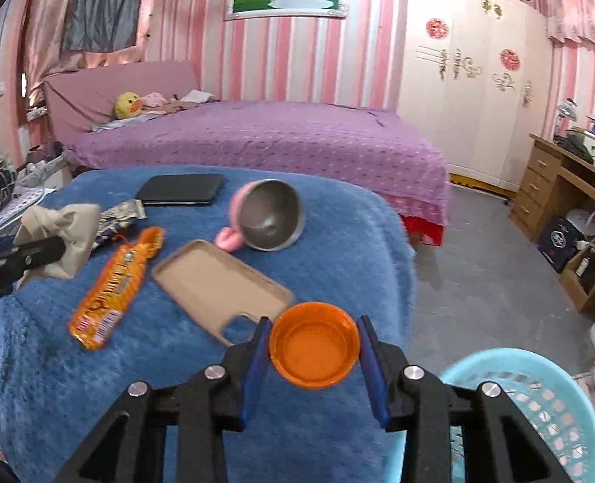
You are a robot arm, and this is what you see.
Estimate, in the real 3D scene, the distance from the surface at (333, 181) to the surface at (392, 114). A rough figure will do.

About 76 inches.

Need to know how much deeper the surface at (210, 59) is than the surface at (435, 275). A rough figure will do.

Roughly 55 inches.

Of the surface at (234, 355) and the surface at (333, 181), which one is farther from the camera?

The surface at (333, 181) is farther.

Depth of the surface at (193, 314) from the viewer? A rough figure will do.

About 8 inches.

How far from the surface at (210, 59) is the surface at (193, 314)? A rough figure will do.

It comes to 127 inches.

